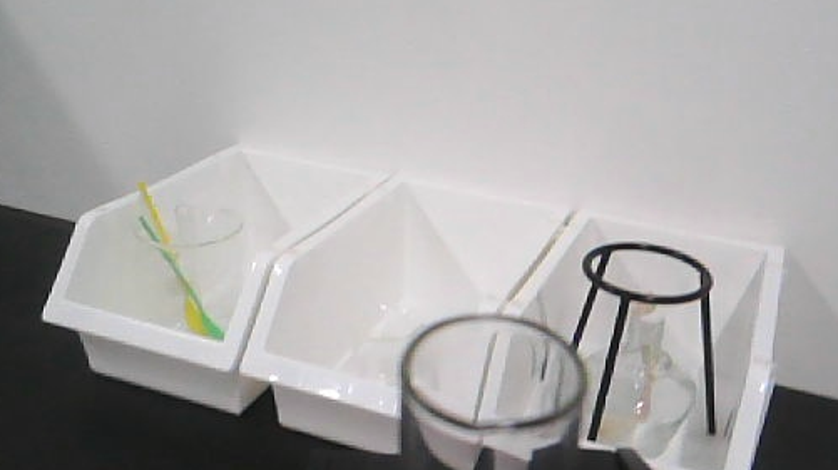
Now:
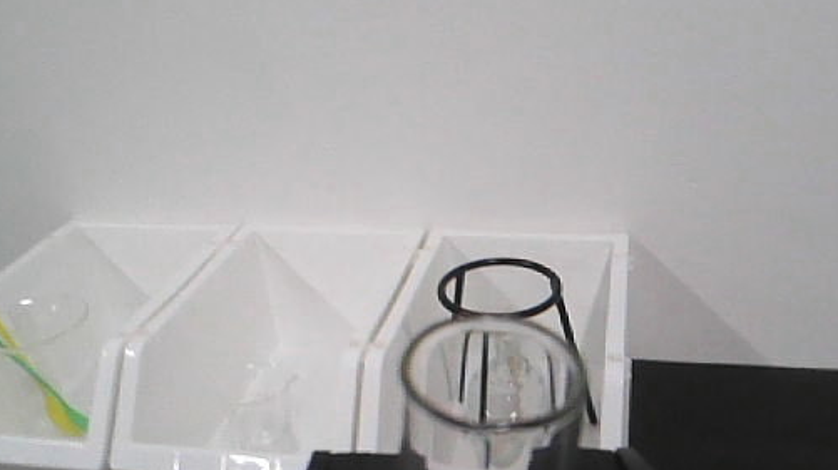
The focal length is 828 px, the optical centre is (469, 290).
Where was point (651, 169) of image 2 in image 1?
[823, 183]
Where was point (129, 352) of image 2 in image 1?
[277, 267]
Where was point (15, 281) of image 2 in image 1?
[178, 188]
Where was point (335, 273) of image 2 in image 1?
[473, 236]
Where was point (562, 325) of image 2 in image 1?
[702, 323]
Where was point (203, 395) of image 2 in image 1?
[331, 325]
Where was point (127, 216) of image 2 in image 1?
[288, 148]
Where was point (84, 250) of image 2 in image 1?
[243, 172]
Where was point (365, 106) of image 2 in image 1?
[538, 73]
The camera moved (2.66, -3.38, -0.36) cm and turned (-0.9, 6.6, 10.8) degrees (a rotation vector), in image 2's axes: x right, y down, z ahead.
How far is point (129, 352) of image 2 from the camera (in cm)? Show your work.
Match in image 1: (277, 267)
Lens distortion: small
Corrected for the turn = (277, 267) rotated by (0.9, -6.6, -10.8) degrees = (172, 300)
Shift in y = 300 - 352 = -52 px
Pixels from centre = 300 - 290 = 10 px
Depth = (focal length * move down - pixels from centre * move ahead) / shift = (828 * (-3.38) - 10 * (-0.36)) / (-52) = (-2798.64 - (-3.6)) / (-52) = -2795.04 / (-52) = 53.8 cm
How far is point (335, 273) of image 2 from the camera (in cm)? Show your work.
Match in image 1: (473, 236)
Lens distortion: small
Corrected for the turn = (473, 236) rotated by (0.9, -6.6, -10.8) degrees = (366, 232)
Shift in y = 232 - 273 = -41 px
Pixels from centre = 232 - 290 = -58 px
Depth = (focal length * move down - pixels from centre * move ahead) / shift = (828 * (-3.38) - (-58) * (-0.36)) / (-41) = (-2798.64 - 20.88) / (-41) = -2819.52 / (-41) = 68.8 cm
